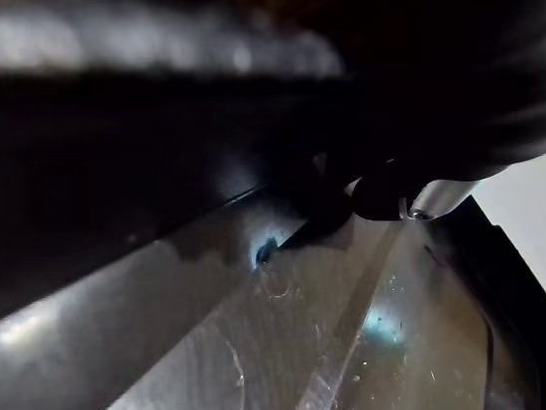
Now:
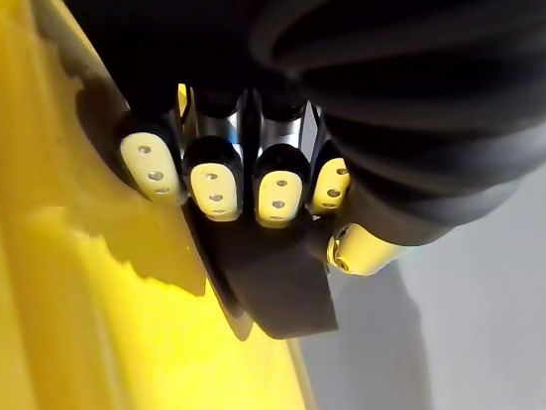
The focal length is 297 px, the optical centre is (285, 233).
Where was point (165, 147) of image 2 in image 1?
moved
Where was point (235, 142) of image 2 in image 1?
moved
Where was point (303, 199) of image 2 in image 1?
moved
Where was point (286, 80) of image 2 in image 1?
moved
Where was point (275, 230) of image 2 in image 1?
moved
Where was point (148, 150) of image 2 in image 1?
moved
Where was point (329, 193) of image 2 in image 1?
moved
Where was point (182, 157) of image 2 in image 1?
moved
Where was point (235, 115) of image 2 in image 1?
moved
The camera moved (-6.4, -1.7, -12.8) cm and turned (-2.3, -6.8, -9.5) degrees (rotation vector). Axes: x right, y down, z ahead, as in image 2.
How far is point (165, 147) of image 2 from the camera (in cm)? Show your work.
In image 1: it moved, so can't triangulate
Depth by eye ≈ 8.6 cm
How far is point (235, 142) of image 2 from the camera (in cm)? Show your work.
In image 1: it moved, so can't triangulate
Depth by eye ≈ 9.4 cm
